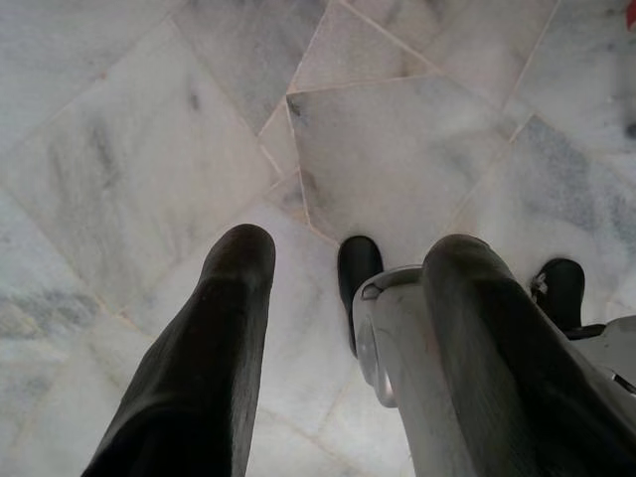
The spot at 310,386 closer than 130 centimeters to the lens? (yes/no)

Yes

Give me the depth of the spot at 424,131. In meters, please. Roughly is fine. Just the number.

0.63

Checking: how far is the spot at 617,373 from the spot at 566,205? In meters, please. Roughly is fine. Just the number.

0.30

